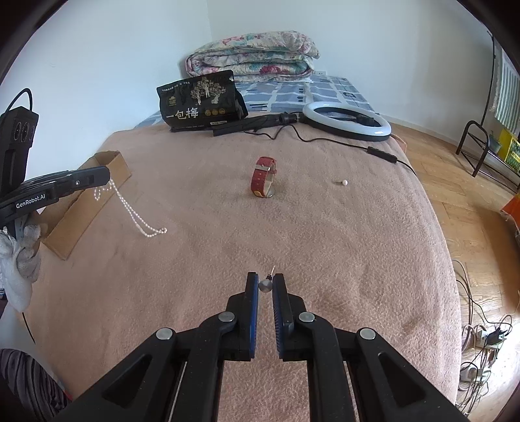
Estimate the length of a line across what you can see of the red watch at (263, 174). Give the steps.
Physical size ≈ 5.5 cm
Endpoints: (261, 197), (265, 157)
Size in the image = √((265 − 261)² + (197 − 157)²) = 40 px
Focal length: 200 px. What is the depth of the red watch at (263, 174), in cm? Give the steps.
Distance = focal length × physical size / size in the image = 200 × 5.5 / 40 = 27.5 cm
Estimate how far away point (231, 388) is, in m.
0.14
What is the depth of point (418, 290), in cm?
17.8
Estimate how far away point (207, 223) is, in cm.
26.4
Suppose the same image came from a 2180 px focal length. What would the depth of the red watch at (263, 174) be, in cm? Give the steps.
Distance = focal length × physical size / size in the image = 2180 × 5.5 / 40 = 299.8 cm
